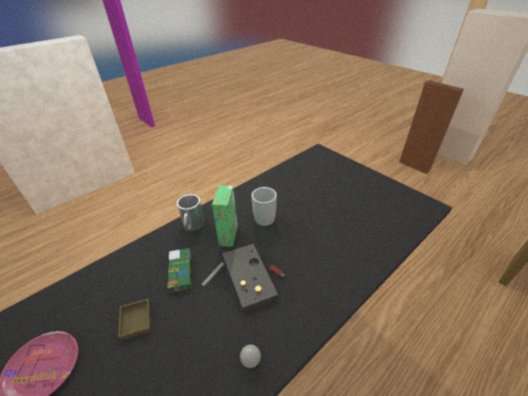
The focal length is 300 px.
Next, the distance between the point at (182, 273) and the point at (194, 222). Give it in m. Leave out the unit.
0.178
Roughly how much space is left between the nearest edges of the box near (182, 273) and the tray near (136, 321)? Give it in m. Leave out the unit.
0.051
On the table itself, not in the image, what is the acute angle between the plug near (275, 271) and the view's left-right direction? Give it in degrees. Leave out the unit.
41
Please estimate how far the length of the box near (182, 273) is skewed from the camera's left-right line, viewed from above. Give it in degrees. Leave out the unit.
78
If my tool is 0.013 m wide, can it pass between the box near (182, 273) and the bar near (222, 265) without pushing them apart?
Yes
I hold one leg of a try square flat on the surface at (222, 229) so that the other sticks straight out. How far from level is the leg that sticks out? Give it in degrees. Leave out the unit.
0
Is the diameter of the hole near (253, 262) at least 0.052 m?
No
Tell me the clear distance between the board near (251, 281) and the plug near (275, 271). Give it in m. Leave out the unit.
0.014
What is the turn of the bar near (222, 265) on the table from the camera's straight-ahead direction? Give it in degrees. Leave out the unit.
34
